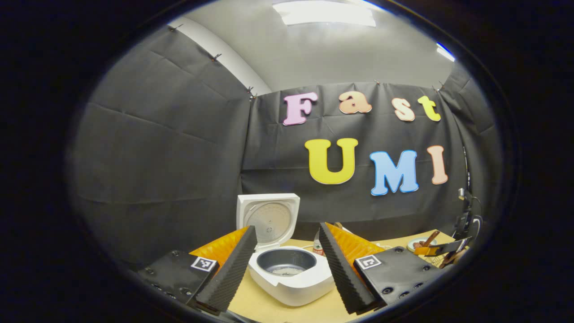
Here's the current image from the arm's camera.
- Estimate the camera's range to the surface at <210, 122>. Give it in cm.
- Depth: 84.6 cm.
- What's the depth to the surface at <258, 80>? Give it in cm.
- I'd estimate 265.0 cm.
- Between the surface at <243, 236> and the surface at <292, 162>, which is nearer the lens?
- The surface at <243, 236>, it seems.
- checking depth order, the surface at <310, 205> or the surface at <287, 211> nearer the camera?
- That's the surface at <287, 211>.
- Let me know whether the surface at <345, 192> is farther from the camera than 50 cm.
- yep
